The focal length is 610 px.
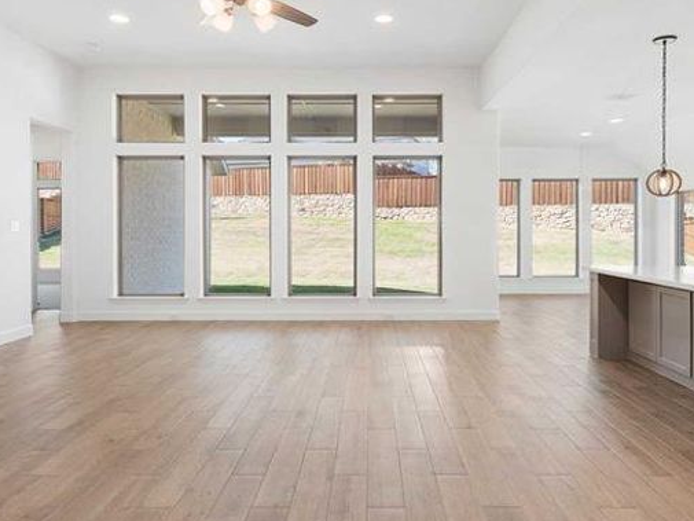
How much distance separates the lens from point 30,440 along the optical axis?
11.7 ft

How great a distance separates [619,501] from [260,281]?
625cm

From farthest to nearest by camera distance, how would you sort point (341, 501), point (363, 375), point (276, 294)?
1. point (276, 294)
2. point (363, 375)
3. point (341, 501)

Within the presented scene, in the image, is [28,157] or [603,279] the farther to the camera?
[28,157]

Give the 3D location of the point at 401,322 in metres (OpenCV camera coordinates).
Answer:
(0.73, 0.79, 7.98)

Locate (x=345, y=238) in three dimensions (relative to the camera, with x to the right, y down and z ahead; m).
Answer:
(-0.01, -0.31, 8.32)

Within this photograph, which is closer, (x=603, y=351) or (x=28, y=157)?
(x=603, y=351)

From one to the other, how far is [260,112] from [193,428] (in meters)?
5.44

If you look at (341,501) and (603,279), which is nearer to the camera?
(341,501)

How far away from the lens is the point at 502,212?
1133cm

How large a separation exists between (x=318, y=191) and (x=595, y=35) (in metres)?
4.31

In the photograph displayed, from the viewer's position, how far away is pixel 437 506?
2.63 m

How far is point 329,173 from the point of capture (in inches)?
326

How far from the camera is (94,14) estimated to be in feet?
20.0

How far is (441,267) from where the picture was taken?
8.14 metres

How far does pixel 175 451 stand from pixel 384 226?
17.6 feet

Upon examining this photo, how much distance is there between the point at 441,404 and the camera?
13.6 feet

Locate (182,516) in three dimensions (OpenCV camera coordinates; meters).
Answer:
(-0.68, 1.05, 2.59)

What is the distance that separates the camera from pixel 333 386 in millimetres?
4634

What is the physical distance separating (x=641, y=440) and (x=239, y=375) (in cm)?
300

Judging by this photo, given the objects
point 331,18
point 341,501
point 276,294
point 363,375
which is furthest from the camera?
point 276,294

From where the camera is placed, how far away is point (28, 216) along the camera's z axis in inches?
270

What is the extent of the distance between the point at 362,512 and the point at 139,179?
6682 millimetres
